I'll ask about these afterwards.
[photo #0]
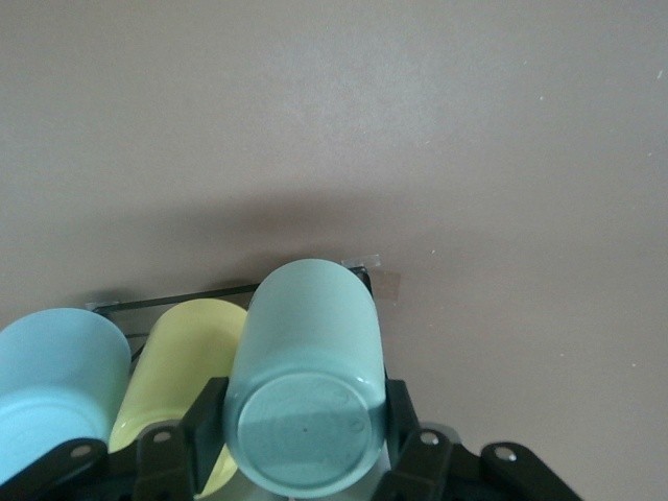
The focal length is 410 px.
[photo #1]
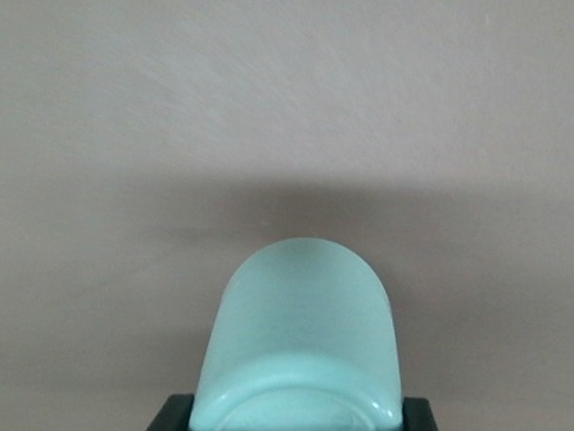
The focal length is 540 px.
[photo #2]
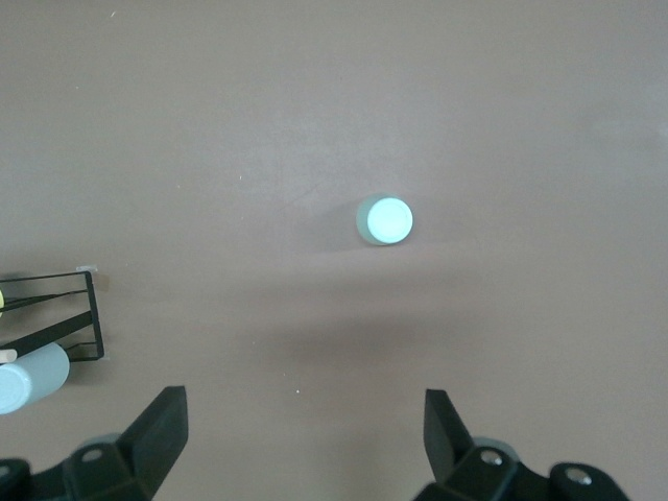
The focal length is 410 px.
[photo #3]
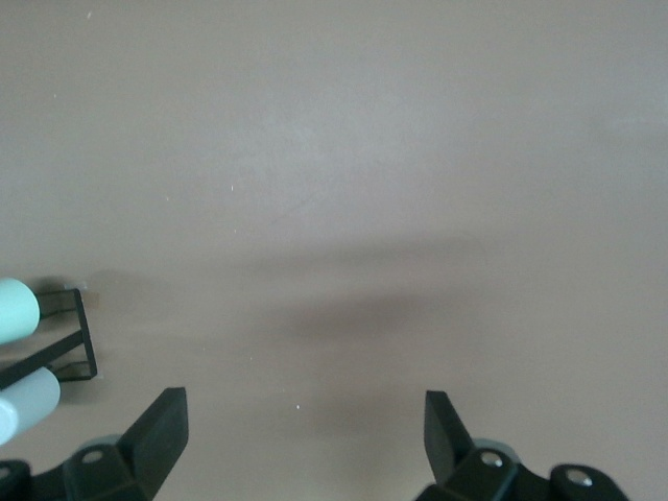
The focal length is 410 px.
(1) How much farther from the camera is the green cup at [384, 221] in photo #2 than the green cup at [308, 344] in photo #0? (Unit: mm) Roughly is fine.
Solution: 363 mm.
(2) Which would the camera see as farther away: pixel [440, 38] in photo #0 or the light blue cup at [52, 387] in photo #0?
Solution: Pixel [440, 38] in photo #0.
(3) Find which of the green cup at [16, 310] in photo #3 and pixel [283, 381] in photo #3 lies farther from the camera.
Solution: Pixel [283, 381] in photo #3.
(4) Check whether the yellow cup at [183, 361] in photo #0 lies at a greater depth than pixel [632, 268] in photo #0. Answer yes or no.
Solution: No.
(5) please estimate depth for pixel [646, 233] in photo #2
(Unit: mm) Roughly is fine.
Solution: 587 mm.
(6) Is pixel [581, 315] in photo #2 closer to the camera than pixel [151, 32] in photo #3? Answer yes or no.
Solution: No.
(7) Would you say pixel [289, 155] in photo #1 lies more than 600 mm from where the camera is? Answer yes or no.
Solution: No.
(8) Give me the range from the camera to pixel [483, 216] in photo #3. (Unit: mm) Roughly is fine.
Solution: 547 mm.
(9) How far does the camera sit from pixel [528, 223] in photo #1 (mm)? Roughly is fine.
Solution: 248 mm.
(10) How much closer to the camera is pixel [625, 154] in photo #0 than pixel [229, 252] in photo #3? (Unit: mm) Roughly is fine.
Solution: 243 mm.
